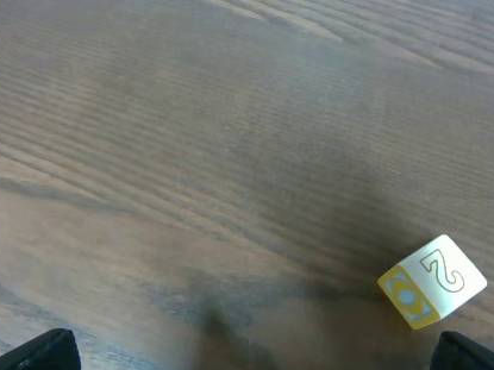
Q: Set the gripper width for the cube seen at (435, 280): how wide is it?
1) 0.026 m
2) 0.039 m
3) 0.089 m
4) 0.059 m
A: 2)
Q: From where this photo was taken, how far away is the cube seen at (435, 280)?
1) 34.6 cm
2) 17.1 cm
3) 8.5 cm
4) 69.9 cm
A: 2)
